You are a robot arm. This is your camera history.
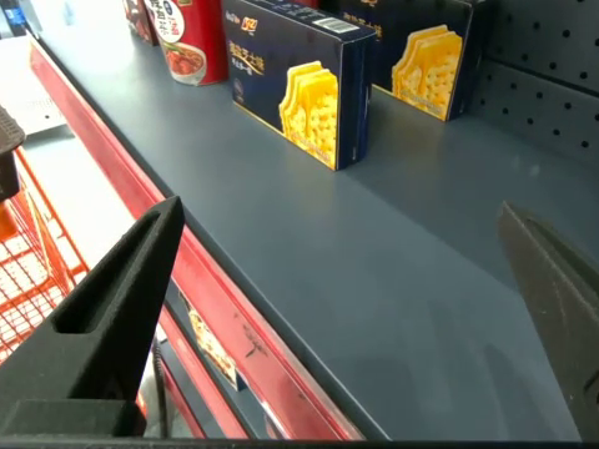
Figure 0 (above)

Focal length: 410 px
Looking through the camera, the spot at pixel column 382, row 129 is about 0.39 m away.
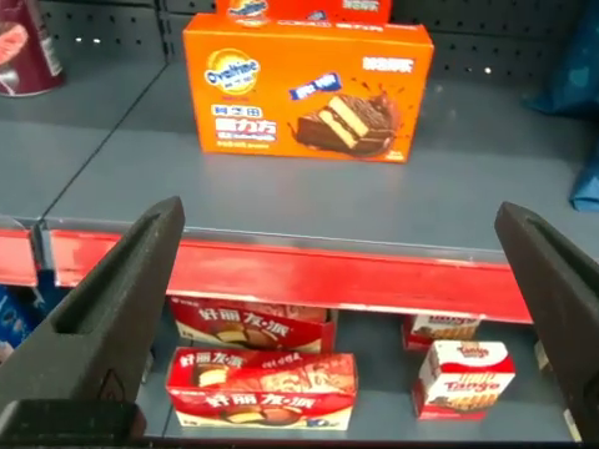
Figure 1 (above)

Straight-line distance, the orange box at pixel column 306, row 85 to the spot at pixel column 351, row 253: 0.13 m.
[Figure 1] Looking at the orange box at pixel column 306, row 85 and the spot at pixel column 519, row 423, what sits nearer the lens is the orange box at pixel column 306, row 85.
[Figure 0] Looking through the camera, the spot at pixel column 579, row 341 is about 0.08 m away.
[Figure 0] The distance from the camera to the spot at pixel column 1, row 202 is 0.51 m.
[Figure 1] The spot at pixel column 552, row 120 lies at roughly 0.43 m from the camera.
